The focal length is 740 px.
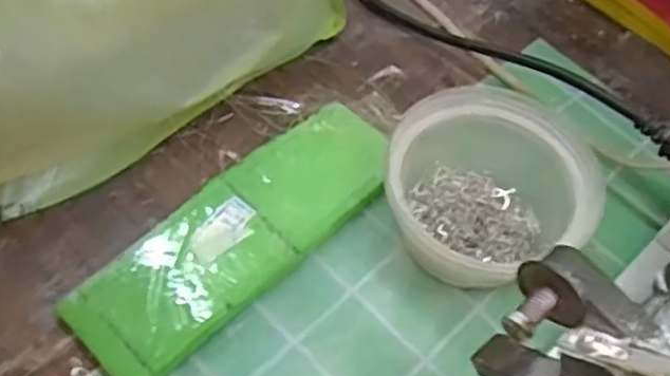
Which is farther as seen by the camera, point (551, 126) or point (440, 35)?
point (440, 35)

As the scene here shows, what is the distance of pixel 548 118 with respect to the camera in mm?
366

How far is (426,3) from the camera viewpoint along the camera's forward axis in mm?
471

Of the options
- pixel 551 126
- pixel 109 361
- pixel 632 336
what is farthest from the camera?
pixel 551 126

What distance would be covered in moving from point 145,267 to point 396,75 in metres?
0.189

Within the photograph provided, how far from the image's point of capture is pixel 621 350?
0.688ft

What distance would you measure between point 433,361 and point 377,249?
0.209ft

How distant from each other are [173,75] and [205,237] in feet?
0.279

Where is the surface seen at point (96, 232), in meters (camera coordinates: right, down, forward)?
(-0.118, 0.022, 0.365)

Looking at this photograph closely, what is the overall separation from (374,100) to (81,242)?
17.6 centimetres

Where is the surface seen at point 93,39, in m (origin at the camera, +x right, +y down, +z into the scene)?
(-0.109, -0.067, 0.337)

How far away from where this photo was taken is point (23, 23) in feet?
1.009

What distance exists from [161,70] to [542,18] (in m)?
0.250

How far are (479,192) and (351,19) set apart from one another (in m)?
0.151

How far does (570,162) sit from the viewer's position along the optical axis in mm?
348

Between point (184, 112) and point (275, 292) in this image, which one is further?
point (184, 112)

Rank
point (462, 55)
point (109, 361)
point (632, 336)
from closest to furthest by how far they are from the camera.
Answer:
point (632, 336), point (109, 361), point (462, 55)

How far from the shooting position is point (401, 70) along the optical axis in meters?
0.438

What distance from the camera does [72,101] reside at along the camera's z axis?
0.350 m

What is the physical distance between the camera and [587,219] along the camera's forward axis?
330mm

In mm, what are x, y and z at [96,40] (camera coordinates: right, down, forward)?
(-108, -67, 338)

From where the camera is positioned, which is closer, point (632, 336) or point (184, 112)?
point (632, 336)

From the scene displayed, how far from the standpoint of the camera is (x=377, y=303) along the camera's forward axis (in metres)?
0.354
